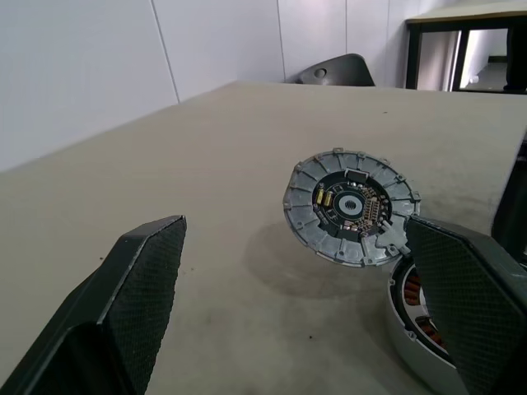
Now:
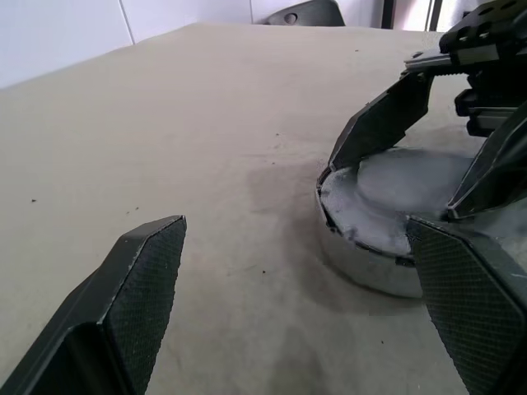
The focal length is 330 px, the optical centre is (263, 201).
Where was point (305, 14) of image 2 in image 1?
[333, 69]
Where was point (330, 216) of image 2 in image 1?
moved
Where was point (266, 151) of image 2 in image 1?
hidden
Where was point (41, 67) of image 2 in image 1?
[100, 126]
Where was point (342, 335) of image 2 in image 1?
out of view
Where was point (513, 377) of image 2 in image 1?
on the gripper
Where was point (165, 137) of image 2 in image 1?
[214, 196]
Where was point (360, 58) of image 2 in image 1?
[390, 116]
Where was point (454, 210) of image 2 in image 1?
hidden
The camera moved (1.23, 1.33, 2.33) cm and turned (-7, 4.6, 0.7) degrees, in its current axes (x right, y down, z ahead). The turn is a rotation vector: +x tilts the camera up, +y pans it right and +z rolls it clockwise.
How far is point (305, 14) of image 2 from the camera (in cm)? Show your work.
In image 1: (333, 69)
Lens distortion: small
Corrected for the turn = (333, 69) rotated by (7, -4.6, -0.7) degrees = (307, 21)
Disparity in y = 21 - 14 = 7 px, too small to triangulate
Estimated depth ≈ 99.4 cm
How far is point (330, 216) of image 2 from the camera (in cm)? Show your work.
In image 1: it moved, so can't triangulate
Estimated depth ≈ 15.2 cm
